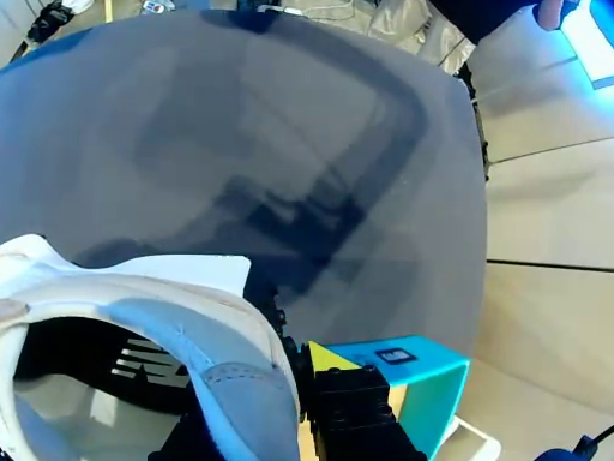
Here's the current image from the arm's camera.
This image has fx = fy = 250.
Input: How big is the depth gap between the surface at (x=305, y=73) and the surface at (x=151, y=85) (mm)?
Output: Approx. 79 millimeters.
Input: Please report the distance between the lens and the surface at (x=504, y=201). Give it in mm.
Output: Approx. 1256 millimeters.
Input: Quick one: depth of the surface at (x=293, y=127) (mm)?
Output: Approx. 385 millimeters.
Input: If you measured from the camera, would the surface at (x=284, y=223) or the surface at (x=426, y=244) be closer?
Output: The surface at (x=284, y=223).
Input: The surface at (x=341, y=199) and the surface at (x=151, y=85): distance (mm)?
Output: Approx. 379 millimeters.
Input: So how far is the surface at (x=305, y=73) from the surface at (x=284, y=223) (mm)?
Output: Approx. 277 millimeters.
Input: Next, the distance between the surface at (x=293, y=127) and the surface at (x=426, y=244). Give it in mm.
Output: Approx. 320 millimeters.
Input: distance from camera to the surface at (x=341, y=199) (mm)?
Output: Approx. 401 millimeters.
